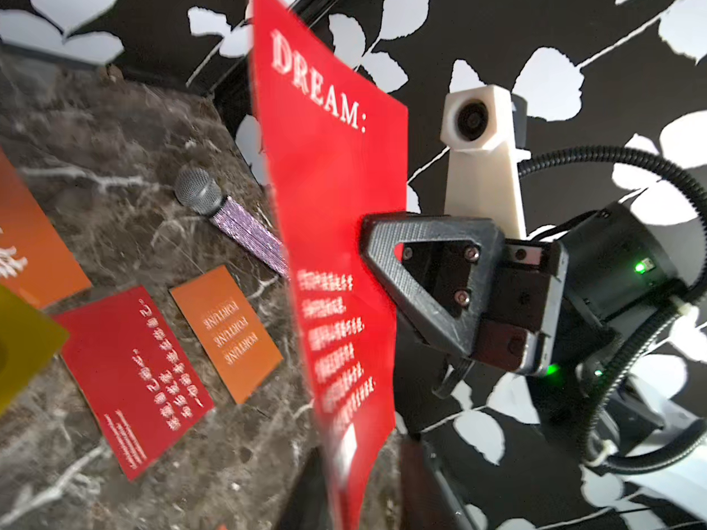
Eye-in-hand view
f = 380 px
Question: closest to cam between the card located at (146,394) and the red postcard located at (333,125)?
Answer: the red postcard

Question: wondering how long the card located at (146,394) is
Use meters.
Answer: 0.139 m

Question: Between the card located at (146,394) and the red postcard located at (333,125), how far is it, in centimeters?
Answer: 33.1 cm

